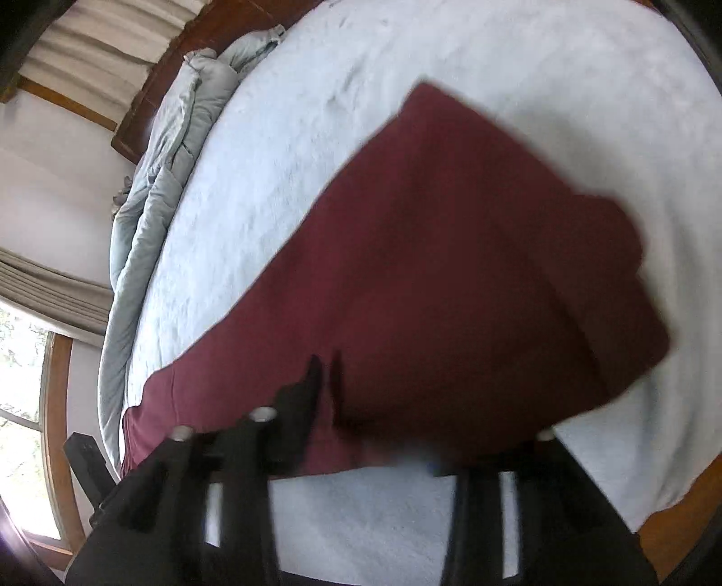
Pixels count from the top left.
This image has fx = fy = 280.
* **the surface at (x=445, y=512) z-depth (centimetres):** 9.0
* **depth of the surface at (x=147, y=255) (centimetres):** 74.5
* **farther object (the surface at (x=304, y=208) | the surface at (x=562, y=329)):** surface at (x=304, y=208)
